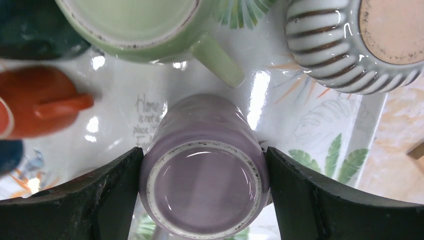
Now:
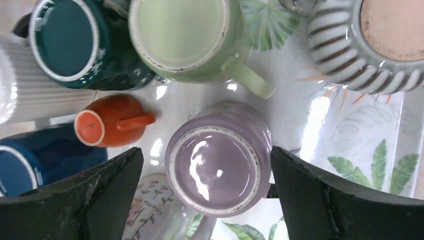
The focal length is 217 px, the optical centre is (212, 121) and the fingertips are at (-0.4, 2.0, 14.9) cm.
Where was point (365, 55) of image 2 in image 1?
[356, 53]
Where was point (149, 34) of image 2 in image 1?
out of view
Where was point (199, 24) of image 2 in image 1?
out of view
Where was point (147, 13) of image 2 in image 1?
out of view
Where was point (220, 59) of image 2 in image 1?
[190, 37]
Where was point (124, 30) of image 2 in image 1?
out of view
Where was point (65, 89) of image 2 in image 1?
out of view
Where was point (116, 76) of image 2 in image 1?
[30, 42]
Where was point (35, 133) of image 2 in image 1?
out of view
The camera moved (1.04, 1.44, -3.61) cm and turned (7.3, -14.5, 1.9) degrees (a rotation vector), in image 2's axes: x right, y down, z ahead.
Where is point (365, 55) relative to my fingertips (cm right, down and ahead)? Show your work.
In image 1: (356, 53)
Lens distortion: small
With the camera's turn undone = (356, 53) rotated by (-7.3, 14.5, -1.9) degrees = (443, 64)
Shift in x = 443 - 365 = 78 px
Pixels from centre = 443 - 212 = 231 px
Depth = (focal length * move right - pixels from centre * move ahead) / shift = (217 * 1.04 - 231 * (-3.61)) / 78 = (225.68 - (-833.91)) / 78 = 1059.59 / 78 = 13.6 cm
Right of the camera ≈ 9.8 cm
Down from the camera ≈ -4.2 cm
From the fingertips = (right, down, depth) - fingertips = (9.8, -4.2, 13.6) - (-0.4, 2.0, 14.9) = (10.2, -6.2, -1.3) cm
If I closed now, would that point be between the fingertips? no
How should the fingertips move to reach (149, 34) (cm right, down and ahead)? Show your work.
In image 1: out of view, so can't triangulate
Depth by eye ≈ 15.2 cm
Right of the camera = (x - centre x) * depth / focal length = (149 - 212) * 15.2 / 217 = -4.4 cm
Down from the camera = (y - centre y) * depth / focal length = (34 - 121) * 15.2 / 217 = -6.1 cm
From the fingertips = (right, down, depth) - fingertips = (-4.4, -6.1, 15.2) - (-0.4, 2.0, 14.9) = (-4.0, -8.1, 0.3) cm
If I closed now, would that point be between the fingertips? no
